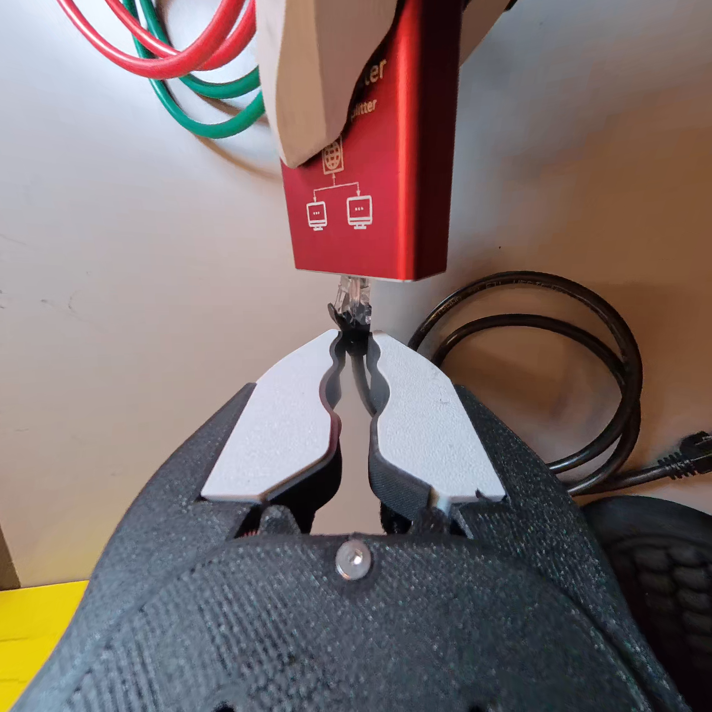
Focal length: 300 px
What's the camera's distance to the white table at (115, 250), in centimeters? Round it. About 19 centimeters.
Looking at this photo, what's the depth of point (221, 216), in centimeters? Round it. About 17 centimeters.
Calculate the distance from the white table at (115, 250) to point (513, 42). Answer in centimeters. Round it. It's about 24 centimeters.
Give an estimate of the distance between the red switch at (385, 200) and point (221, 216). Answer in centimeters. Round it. Best guess: 13 centimeters.
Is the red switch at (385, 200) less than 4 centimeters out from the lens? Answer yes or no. No.
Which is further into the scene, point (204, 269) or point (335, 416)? Probably point (204, 269).
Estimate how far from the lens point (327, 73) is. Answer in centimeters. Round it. It's 7 centimeters away.
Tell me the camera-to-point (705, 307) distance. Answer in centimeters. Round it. Maybe 14 centimeters.
